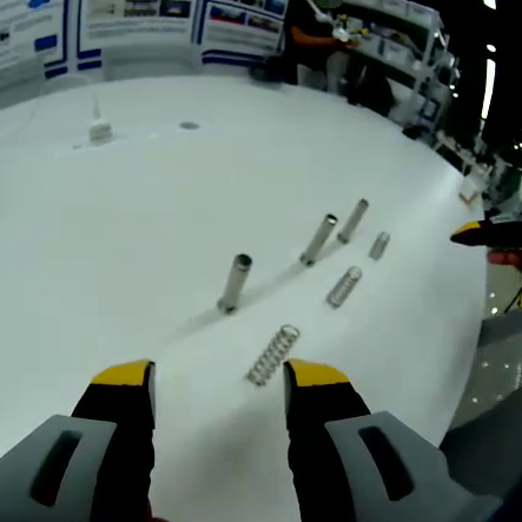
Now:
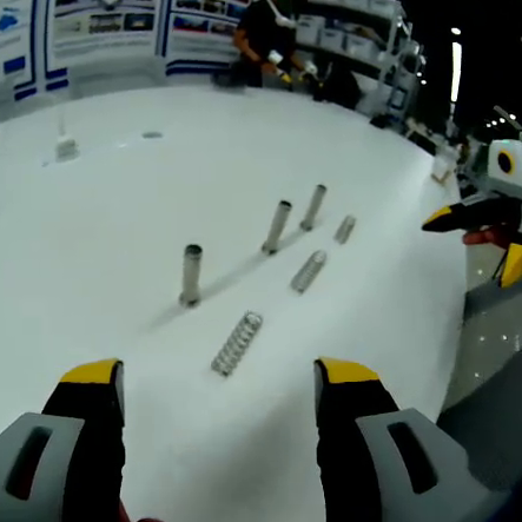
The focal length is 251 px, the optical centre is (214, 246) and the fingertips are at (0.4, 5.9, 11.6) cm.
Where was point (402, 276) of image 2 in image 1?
[427, 299]
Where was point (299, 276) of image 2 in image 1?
[335, 291]
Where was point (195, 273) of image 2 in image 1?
[239, 283]
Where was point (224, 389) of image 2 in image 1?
[258, 399]
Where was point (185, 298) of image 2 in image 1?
[223, 305]
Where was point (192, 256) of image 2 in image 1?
[241, 266]
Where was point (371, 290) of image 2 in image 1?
[399, 310]
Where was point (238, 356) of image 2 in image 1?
[273, 368]
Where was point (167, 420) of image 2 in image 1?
[199, 425]
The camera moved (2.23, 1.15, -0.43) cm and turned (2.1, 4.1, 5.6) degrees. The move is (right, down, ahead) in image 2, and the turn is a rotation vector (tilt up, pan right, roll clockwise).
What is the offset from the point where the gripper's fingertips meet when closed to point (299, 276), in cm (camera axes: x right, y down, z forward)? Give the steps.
In image 1: (335, 291)
Lens distortion: too large to triangulate
Estimated depth: about 22.1 cm
Right of the camera: about 7.9 cm
Down from the camera: about 2.8 cm
Offset = (right, down, depth) - fingertips = (7.9, 2.8, 22.1) - (0.4, 5.9, 11.6) = (7.5, -3.1, 10.5) cm
If I closed now, would that point be between the fingertips? no
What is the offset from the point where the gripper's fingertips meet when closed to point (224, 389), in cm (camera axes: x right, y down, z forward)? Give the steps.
In image 1: (258, 399)
Lens distortion: too large to triangulate
Estimated depth: about 15.0 cm
Right of the camera: about 0.7 cm
Down from the camera: about 9.7 cm
Offset = (right, down, depth) - fingertips = (0.7, 9.7, 15.0) - (0.4, 5.9, 11.6) = (0.3, 3.8, 3.4) cm
If I closed now, would that point be between the fingertips? no
